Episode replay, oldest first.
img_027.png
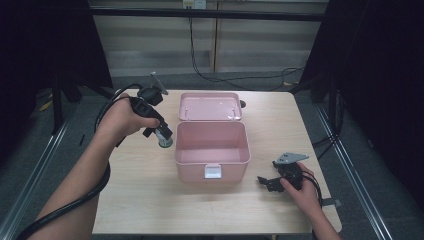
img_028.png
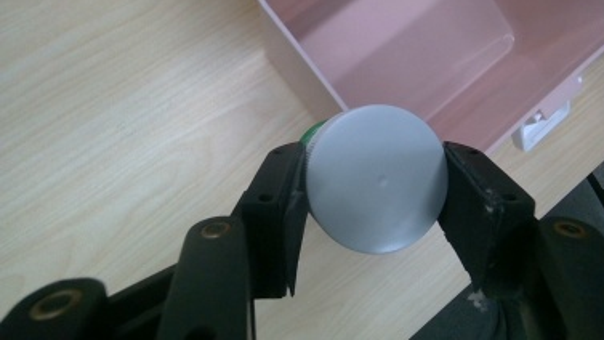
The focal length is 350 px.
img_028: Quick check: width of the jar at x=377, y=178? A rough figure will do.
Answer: around 39 mm
